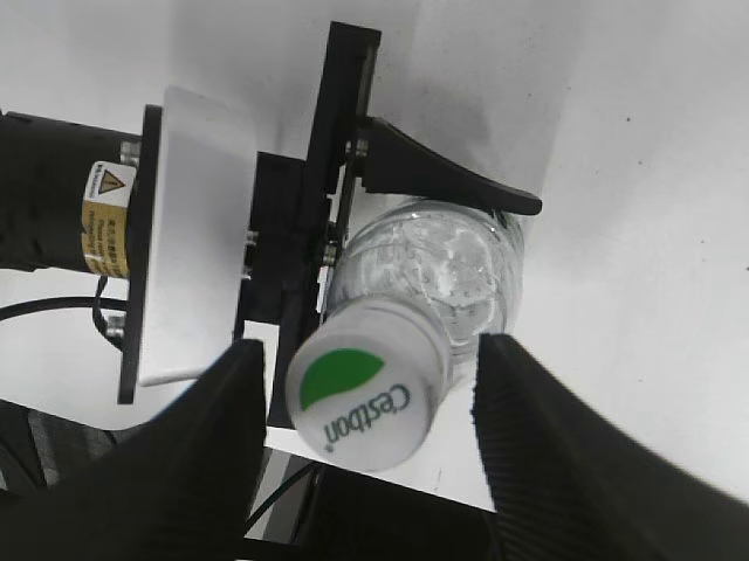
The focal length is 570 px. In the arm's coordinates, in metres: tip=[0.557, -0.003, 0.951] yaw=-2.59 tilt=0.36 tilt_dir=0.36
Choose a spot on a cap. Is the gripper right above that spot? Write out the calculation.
Cap: at (364, 392)
Spot straight below the gripper: (373, 375)
Gap right in the image ≈ -0.002 m
Gap up in the image ≈ -0.003 m
Image right, in the arm's axes = (cos(yaw), sin(yaw)) = (cos(-2.59), sin(-2.59)) = (-0.852, -0.524)
Image up, in the arm's axes = (-sin(yaw), cos(yaw)) = (0.524, -0.852)
Move = gap right × image right + gap up × image up = -0.002 × (-0.852, -0.524) + (-0.003) × (0.524, -0.852) = (0.000, 0.004) m
New position = tip + move = (0.557, -0.003) + (0.000, 0.004) = (0.557, 0.001) m
Distance to move = √(0.000² + 0.004²) = 0.004 m
Lined up (within 0.02 m)? 0.004 < 0.02, so yes
